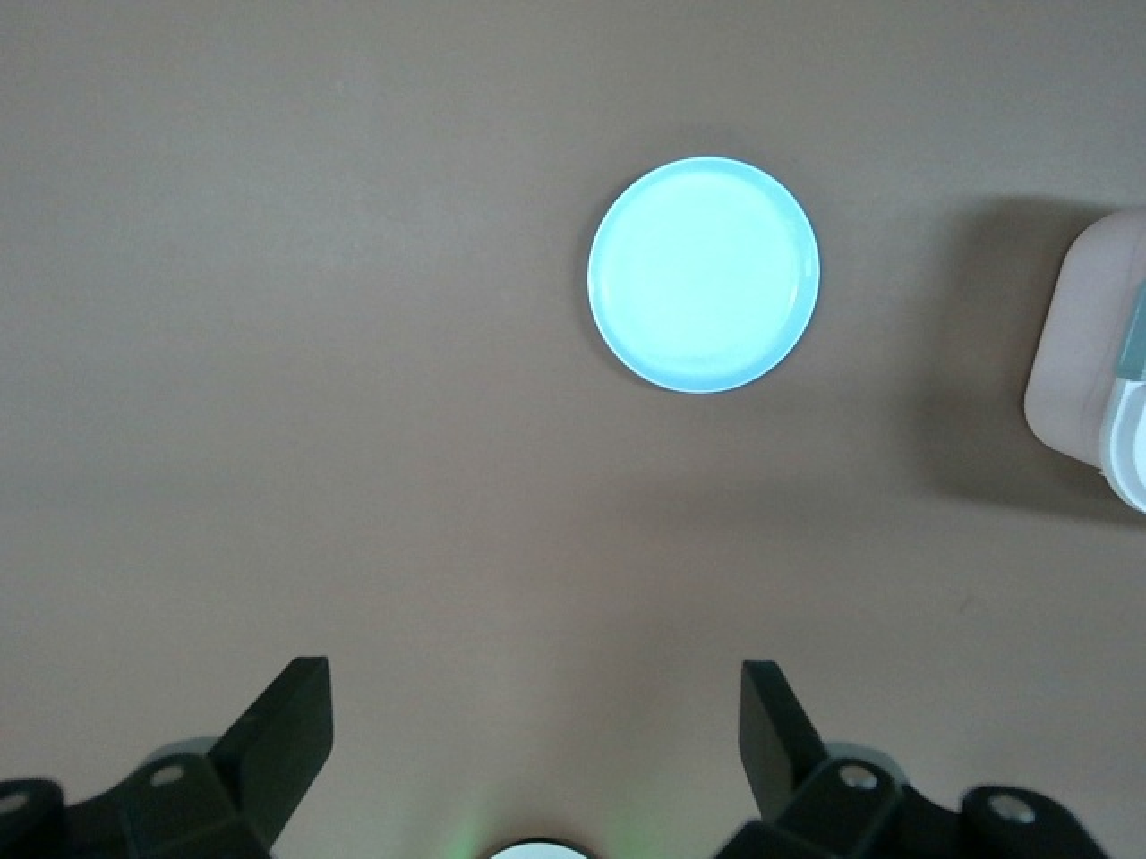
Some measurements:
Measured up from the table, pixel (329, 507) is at 0cm.
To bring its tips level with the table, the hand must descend 44cm.
